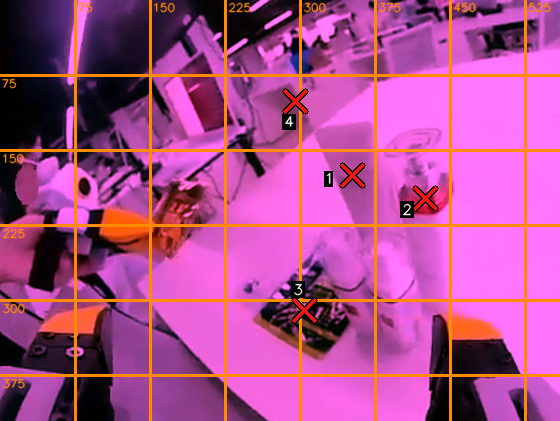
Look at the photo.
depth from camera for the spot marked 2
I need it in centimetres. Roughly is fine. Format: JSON {"estimate_cm": 18}
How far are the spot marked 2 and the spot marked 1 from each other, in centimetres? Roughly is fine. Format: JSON {"estimate_cm": 6}
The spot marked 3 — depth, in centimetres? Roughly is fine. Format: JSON {"estimate_cm": 32}
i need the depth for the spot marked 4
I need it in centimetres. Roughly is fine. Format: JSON {"estimate_cm": 358}
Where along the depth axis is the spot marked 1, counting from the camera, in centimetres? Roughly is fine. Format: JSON {"estimate_cm": 22}
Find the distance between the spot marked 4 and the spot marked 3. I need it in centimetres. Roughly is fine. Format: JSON {"estimate_cm": 361}
